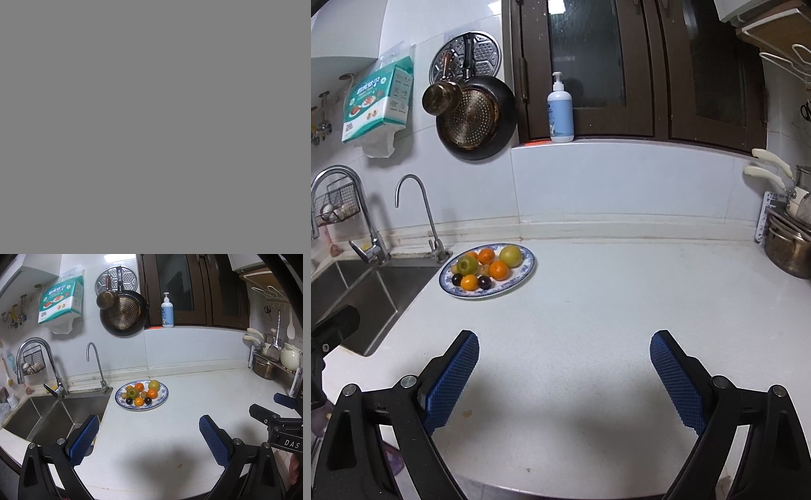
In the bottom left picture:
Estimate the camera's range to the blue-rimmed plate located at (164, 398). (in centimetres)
44.4 centimetres
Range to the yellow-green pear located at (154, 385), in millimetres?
489 millimetres
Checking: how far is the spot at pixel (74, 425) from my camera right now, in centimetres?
59.2 centimetres
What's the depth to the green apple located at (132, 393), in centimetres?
45.3 centimetres
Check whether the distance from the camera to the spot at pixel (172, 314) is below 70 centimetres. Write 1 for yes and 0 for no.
1
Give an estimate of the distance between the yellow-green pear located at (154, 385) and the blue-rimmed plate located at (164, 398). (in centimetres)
7.3 centimetres
